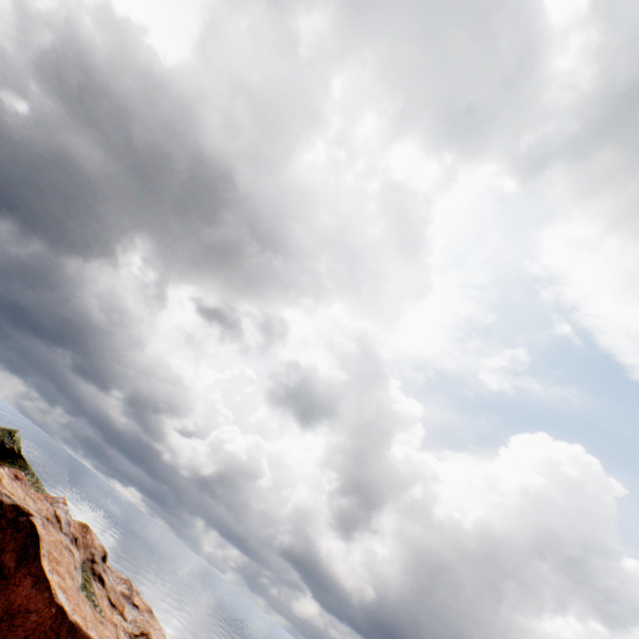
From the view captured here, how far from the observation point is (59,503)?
3834 centimetres

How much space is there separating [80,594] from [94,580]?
6.21m

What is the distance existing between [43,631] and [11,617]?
2.61 metres

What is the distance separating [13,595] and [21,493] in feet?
39.9

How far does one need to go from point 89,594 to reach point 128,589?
837 cm

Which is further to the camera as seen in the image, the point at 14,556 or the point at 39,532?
the point at 39,532

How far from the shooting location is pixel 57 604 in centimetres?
2572

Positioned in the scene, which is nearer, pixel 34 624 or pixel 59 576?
pixel 34 624

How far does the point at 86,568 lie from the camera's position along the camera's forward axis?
3872cm

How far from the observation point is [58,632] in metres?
25.3

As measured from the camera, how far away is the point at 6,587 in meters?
24.5

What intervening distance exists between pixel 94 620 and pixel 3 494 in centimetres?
1756

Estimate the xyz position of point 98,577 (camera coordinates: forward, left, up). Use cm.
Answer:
(4006, 2773, -3236)

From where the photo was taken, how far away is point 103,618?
36.1 meters

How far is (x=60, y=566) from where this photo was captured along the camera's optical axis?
30.0m

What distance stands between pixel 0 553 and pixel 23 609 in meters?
4.76

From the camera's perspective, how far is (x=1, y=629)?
918 inches

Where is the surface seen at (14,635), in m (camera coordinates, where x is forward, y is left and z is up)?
(23.75, 22.67, -23.49)

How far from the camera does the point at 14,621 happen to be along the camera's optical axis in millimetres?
24016

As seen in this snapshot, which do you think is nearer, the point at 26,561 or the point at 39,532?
the point at 26,561

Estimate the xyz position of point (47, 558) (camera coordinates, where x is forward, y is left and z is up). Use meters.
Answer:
(28.72, 24.46, -21.49)
